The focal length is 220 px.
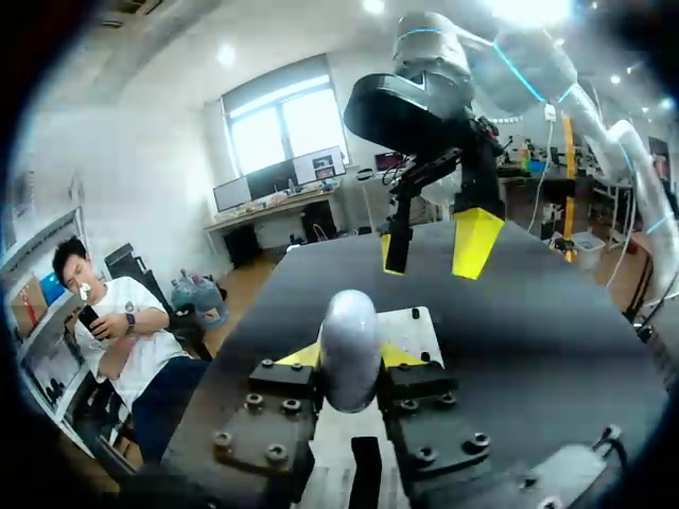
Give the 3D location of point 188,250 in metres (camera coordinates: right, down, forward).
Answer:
(-1.885, -0.101, 2.123)

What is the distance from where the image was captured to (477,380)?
182 millimetres

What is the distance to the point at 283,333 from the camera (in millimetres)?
333

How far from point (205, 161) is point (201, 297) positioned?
79.57 inches

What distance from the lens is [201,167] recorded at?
92.34 inches

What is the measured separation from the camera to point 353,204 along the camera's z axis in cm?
267.8

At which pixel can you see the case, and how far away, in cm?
(349, 346), 7.6 cm

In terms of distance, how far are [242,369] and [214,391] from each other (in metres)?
0.058

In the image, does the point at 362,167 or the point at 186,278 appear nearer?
the point at 186,278

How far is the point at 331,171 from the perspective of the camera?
234.9 cm

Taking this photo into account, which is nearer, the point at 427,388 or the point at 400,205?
the point at 427,388

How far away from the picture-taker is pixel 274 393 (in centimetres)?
6.7

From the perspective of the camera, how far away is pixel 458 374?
19.8 centimetres

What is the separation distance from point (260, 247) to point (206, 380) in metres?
3.055

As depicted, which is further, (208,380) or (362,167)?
(362,167)

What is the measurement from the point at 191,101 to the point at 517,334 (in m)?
3.617

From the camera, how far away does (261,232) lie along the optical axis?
2.995 metres

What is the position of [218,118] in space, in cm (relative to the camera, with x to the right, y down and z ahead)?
(-192.5, -207.2, 236.7)
